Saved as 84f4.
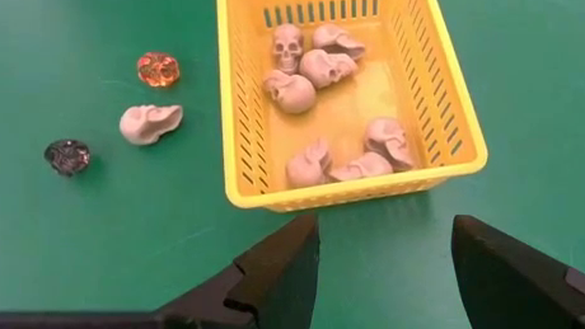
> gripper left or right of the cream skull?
Right.
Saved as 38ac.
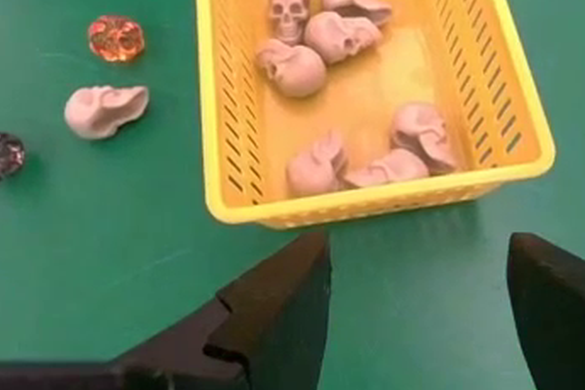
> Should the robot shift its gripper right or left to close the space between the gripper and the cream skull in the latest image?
Left.
